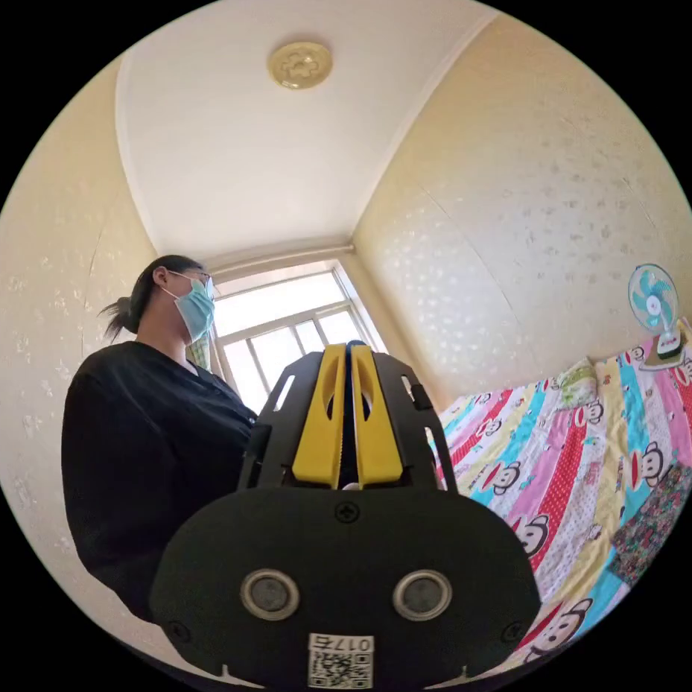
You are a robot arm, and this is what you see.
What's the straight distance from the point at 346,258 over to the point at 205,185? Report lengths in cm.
172.3 cm
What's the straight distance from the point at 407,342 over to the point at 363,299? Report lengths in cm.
66.2 cm
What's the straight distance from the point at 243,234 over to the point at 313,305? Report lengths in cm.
109.8 cm
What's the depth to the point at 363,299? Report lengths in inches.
89.2 in
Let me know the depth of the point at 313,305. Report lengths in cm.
234.6 cm
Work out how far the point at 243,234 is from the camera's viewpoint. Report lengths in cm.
184.0 cm
